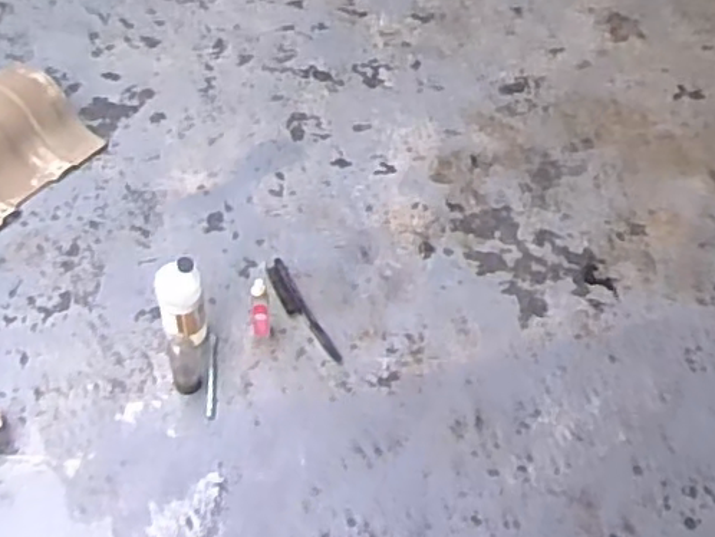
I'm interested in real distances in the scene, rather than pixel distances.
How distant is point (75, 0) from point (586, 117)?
1388mm

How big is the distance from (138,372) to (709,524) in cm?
104.3

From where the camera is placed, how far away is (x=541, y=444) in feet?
5.099

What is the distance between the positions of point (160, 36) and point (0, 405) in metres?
1.100

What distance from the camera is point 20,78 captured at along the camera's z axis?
1899 millimetres

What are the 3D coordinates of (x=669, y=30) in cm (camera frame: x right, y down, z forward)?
(82.9, -63.1, 227.9)

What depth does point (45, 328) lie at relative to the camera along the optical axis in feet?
5.479

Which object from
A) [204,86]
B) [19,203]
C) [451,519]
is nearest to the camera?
[451,519]

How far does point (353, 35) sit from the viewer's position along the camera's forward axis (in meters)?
2.267

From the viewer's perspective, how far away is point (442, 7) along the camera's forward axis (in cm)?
234.4

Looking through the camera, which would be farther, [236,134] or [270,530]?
[236,134]

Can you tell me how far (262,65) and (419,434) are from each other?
43.40 inches

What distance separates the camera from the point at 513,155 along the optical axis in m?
2.002

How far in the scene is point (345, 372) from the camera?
1646 mm

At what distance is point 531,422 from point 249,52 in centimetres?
121.6

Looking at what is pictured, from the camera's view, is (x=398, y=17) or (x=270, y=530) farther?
(x=398, y=17)

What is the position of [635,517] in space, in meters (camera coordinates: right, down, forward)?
(0.465, 0.416, 1.466)

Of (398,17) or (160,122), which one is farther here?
(398,17)

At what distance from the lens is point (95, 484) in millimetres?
1472

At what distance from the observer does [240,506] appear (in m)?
1.477

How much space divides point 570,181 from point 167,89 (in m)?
0.996

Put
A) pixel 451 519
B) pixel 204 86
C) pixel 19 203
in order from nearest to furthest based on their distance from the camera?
pixel 451 519 → pixel 19 203 → pixel 204 86

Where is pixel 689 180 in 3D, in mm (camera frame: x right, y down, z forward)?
(757, -202, 1969)
